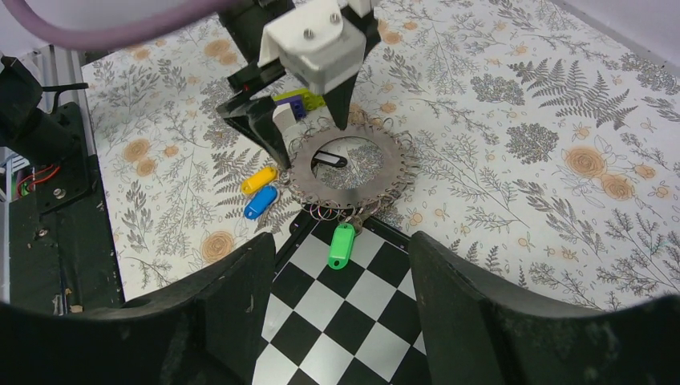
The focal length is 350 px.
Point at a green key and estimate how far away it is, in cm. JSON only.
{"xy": [343, 236], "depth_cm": 35.3}
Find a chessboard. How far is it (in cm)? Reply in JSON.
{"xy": [341, 330], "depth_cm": 31.5}
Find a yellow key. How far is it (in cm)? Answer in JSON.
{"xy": [261, 180], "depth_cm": 42.3}
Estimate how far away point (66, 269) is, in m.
0.408
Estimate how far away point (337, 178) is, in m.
0.421
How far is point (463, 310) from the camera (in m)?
0.082
